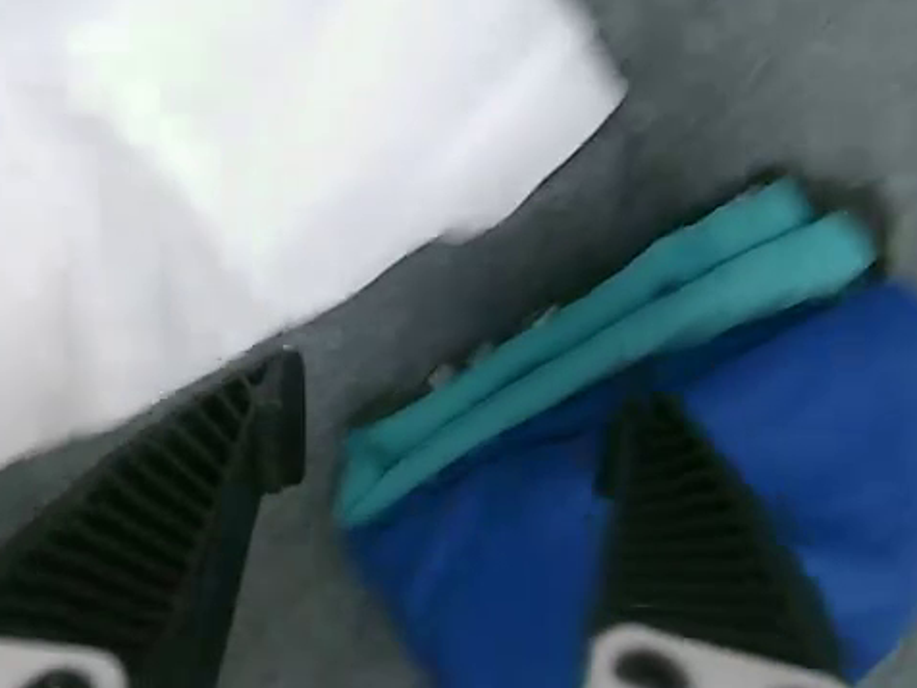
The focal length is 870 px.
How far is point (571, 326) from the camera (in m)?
0.26
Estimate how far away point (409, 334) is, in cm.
27.2
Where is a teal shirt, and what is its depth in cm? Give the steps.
Location: (615, 324)
Endpoints: (339, 464), (851, 213)
Span in pixels = sqrt((851 - 339)^2 + (464 - 213)^2) = 570 px
Physical span ≈ 16.6 cm
Depth = focal length * physical span / span in pixels = 870 * 16.6 / 570 = 25.3 cm
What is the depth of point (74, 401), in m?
0.25
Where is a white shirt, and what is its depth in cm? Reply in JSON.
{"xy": [153, 103], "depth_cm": 23.6}
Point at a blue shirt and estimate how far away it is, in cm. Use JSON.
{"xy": [850, 469], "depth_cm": 25.9}
